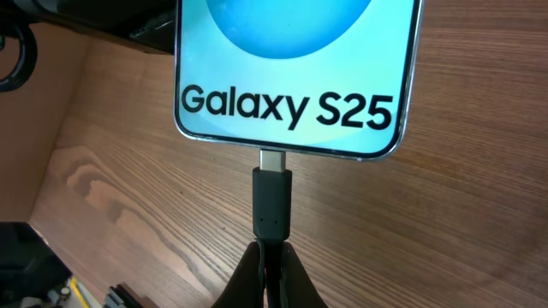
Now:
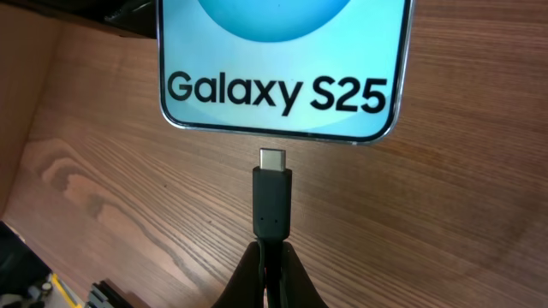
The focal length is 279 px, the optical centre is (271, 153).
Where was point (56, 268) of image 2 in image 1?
[76, 270]
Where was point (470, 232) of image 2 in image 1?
[488, 243]
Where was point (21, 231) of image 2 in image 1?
[46, 234]
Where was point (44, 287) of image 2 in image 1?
[62, 291]
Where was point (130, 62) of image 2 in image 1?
[152, 74]
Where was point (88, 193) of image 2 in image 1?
[109, 199]
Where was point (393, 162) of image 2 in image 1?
[407, 172]
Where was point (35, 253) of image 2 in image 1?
[57, 256]
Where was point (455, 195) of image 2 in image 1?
[472, 205]
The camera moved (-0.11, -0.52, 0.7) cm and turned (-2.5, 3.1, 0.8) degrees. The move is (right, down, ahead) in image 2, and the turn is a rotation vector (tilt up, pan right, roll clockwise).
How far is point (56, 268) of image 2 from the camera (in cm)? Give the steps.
In image 1: (76, 270)
Lens distortion: small
With the camera's turn undone = (76, 270) rotated by (2.5, -3.1, -0.8) degrees = (58, 263)
Disparity in y = 263 − 268 = -5 px, too small to triangulate
Estimated depth ≈ 53.3 cm
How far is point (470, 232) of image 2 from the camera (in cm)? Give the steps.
In image 1: (488, 243)
Lens distortion: small
With the camera's turn undone = (488, 243) rotated by (2.5, -3.1, -0.8) degrees = (463, 224)
Disparity in y = 224 − 232 = -8 px, too small to triangulate
Estimated depth ≈ 26.3 cm
